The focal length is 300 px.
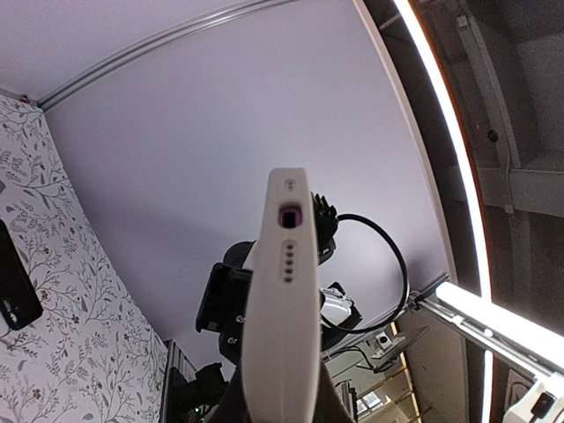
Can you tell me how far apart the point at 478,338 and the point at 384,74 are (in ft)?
2.609

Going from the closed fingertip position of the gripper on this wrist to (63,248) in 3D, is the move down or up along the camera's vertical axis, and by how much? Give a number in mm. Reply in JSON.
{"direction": "down", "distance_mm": 25}

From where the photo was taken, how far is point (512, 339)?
50.7cm

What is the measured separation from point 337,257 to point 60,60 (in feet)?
2.910

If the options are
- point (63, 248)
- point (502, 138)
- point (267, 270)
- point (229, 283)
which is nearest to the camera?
point (267, 270)

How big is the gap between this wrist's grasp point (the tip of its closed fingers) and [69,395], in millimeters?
395

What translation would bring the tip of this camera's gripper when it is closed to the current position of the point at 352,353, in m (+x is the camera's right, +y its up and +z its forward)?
(0.233, -0.417, 0.776)

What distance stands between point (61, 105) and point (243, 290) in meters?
0.733

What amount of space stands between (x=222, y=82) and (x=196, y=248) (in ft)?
1.412

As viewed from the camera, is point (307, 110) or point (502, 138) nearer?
point (307, 110)

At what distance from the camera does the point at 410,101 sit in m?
2.595

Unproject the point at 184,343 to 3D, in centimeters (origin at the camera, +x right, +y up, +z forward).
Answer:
(-27.1, -38.8, 77.4)

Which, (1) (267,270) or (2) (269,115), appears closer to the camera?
(1) (267,270)

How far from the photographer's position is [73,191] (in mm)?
597

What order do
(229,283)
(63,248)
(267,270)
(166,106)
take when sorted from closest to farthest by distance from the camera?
(267,270) → (229,283) → (63,248) → (166,106)

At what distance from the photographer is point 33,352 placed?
0.868 feet

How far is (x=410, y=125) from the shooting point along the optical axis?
242.7 centimetres

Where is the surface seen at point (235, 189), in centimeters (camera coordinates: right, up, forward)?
(-11.0, 4.5, 75.4)

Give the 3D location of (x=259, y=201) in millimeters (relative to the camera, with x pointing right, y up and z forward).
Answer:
(-51, 16, 773)

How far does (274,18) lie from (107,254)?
30.37 inches

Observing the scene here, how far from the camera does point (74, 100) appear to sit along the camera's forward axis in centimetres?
61.6

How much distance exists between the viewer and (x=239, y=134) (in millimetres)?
738

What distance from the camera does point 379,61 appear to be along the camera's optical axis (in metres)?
0.809

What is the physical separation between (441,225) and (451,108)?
1322mm

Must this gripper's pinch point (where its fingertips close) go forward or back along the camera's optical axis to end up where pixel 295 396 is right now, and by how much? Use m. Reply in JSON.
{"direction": "back", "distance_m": 0.047}

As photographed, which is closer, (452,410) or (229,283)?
(229,283)

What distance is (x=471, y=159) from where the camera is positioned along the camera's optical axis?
1890 mm
